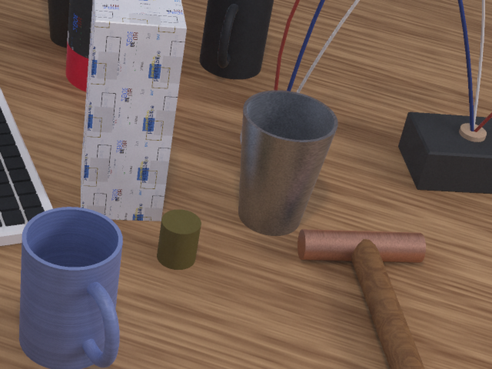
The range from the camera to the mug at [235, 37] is 41.9 in.
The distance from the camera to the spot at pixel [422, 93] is 44.8 in.
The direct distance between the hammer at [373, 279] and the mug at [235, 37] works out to 14.5 in.
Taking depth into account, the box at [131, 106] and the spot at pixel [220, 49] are 10.5 in apart.
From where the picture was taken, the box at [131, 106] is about 31.1 in away.
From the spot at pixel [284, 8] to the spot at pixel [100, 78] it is 21.4 in.
